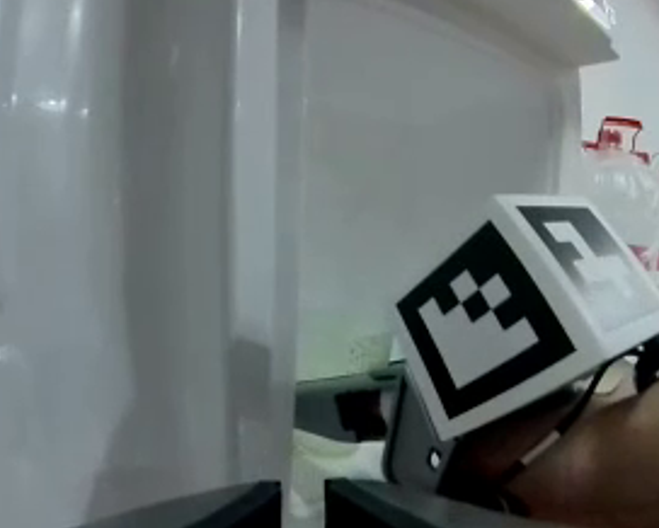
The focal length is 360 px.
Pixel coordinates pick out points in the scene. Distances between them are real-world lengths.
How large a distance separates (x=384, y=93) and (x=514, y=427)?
181 millimetres

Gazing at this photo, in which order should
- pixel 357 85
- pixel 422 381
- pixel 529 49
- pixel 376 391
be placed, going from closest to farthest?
pixel 422 381 → pixel 376 391 → pixel 357 85 → pixel 529 49

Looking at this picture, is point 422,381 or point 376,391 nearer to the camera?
point 422,381

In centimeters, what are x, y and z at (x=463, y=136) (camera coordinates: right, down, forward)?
(9.5, -8.9, 25.3)

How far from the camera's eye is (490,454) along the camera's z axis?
0.399 feet

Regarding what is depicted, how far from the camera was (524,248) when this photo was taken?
12.0 cm

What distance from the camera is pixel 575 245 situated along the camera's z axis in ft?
0.410

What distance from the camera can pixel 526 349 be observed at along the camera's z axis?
0.112 meters

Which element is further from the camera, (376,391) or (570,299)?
(376,391)

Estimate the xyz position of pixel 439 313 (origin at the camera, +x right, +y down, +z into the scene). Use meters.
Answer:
(0.041, 0.018, 0.136)

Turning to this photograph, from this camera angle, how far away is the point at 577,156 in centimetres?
28.9

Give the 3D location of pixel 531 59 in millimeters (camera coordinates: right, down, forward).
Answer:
(155, -154, 252)

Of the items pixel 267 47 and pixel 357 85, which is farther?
pixel 357 85

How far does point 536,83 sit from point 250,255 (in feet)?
0.895

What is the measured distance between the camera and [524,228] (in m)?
0.122

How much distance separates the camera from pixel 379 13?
0.183 meters

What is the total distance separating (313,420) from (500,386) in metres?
0.110

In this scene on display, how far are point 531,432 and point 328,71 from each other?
184 mm

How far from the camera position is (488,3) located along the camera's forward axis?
8.28 inches

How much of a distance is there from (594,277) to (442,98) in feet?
0.519

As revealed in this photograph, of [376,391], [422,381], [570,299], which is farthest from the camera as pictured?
[376,391]

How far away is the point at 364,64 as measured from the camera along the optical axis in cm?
19.1

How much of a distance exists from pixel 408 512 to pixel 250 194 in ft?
0.342
